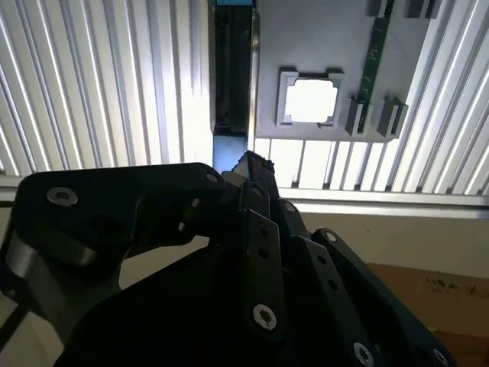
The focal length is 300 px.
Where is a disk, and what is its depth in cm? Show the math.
Location: (231, 76)
Edges: (215, 70), (249, 71)
Size in the image = sqrt((249 - 215)^2 + (71 - 70)^2) = 34 px
Real size: about 1.9 cm
Depth = focal length * real size / size in the image = 300 * 1.9 / 34 = 16.8 cm
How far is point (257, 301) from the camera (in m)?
0.065
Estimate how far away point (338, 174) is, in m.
0.369
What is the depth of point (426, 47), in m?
0.296
